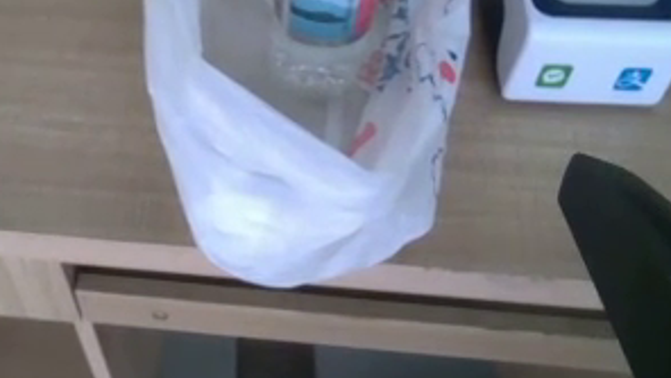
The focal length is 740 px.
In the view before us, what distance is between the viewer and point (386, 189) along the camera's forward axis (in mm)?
303

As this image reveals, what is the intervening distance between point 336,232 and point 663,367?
21.0 centimetres

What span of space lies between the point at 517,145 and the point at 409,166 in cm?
15.7

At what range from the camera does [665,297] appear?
0.107 metres

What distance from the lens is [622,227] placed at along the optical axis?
0.385 feet

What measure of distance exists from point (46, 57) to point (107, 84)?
44mm

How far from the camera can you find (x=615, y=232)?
119 millimetres

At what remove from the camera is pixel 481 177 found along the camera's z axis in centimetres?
42.7

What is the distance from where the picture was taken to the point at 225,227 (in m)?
0.312

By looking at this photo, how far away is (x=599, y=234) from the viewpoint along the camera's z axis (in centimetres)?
12.4

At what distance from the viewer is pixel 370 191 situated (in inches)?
11.72

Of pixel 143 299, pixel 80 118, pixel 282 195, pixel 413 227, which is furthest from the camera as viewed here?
pixel 143 299

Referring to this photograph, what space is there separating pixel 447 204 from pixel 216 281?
0.147 metres

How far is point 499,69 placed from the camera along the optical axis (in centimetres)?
45.6

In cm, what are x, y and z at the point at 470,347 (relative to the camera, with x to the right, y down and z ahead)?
(8.2, 10.3, 50.5)

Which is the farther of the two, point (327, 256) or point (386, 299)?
point (386, 299)

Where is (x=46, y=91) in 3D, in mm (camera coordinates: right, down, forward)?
(-167, -56, 416)

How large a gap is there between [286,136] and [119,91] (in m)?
0.176

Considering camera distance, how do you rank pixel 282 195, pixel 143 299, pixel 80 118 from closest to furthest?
1. pixel 282 195
2. pixel 80 118
3. pixel 143 299

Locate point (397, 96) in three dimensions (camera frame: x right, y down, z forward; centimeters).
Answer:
(2.8, -4.5, 38.6)

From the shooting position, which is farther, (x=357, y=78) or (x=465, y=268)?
(x=357, y=78)

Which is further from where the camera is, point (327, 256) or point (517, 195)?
point (517, 195)

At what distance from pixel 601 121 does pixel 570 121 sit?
18 mm
